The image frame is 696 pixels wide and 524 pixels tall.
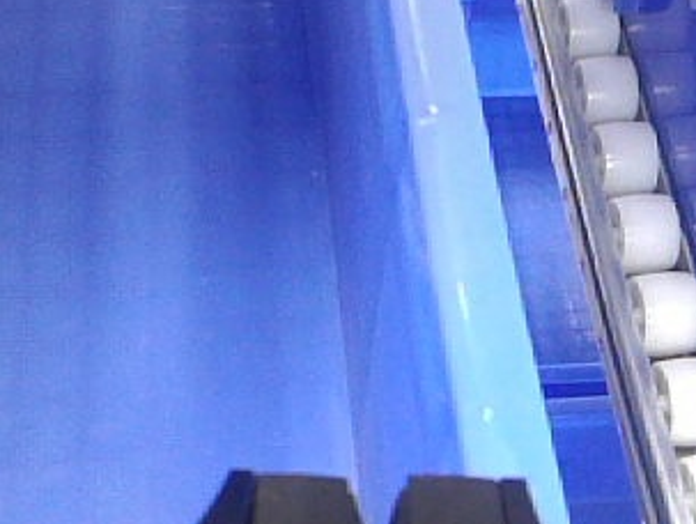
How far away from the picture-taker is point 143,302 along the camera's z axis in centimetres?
38.2

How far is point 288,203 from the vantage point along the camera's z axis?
40.8 centimetres

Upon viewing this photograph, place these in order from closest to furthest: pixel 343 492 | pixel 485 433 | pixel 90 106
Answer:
pixel 343 492 → pixel 485 433 → pixel 90 106

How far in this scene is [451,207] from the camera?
22.3 centimetres

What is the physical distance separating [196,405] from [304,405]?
1.36 inches

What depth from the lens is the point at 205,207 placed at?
405mm

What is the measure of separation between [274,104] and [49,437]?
15.5 cm

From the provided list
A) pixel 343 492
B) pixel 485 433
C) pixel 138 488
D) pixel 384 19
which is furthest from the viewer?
pixel 138 488

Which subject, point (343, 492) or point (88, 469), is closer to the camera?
point (343, 492)

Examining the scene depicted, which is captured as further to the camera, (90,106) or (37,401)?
(90,106)

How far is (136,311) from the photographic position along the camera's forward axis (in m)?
0.38

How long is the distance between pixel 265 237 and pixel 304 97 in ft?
0.22

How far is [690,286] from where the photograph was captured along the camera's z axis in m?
0.42

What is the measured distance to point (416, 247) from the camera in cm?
24.7

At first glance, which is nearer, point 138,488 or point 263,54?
point 138,488

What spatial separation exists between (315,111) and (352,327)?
115 mm

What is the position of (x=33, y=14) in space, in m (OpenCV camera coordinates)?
(-0.124, -0.097, 0.453)

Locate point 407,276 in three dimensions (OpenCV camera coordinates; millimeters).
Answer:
(14, 4, 264)

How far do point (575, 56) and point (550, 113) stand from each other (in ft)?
0.09

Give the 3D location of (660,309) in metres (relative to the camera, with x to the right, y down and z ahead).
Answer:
(0.115, 0.017, 0.418)

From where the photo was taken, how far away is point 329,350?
374mm

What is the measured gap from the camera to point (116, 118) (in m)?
0.43

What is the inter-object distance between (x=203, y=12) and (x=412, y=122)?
0.24 m
